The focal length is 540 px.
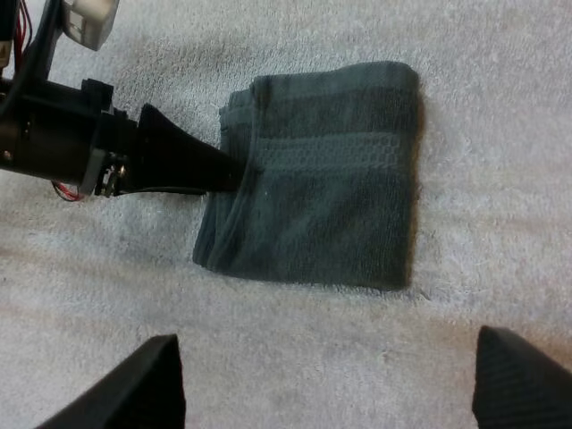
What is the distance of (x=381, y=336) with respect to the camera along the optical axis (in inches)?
14.33

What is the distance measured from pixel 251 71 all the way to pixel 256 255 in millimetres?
169

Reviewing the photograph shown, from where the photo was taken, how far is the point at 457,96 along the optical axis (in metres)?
0.39

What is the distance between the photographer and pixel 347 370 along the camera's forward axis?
1.204 ft

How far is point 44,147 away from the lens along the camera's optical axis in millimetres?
325

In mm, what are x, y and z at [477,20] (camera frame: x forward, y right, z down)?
(403, 136, -149)

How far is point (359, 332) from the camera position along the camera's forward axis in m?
0.37

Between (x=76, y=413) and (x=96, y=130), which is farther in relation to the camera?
(x=96, y=130)

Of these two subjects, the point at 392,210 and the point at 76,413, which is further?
the point at 392,210

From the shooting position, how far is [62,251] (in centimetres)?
49.2

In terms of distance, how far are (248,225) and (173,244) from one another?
0.233ft

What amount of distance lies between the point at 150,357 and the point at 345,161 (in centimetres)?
32.5

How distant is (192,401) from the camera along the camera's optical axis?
40.5 cm

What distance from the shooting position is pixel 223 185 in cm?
41.7

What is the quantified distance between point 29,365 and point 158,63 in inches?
11.60

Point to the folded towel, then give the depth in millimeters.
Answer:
[322, 179], 411 millimeters

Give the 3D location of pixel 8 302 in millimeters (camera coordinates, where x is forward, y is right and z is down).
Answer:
(498, -258, 73)

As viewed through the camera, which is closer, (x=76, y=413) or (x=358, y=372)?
(x=76, y=413)
